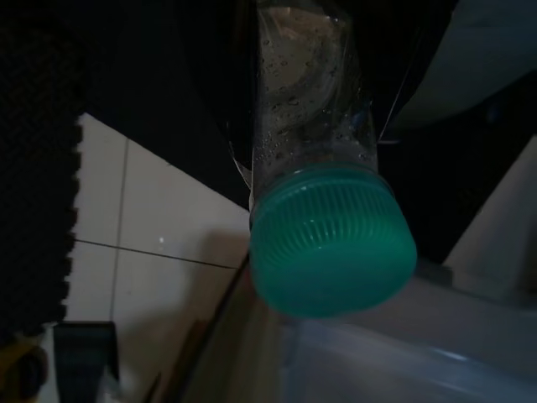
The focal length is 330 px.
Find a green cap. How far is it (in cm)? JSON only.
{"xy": [332, 248], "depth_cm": 5.7}
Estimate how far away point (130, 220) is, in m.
0.685
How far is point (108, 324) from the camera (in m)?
0.728
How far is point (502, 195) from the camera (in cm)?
63.3
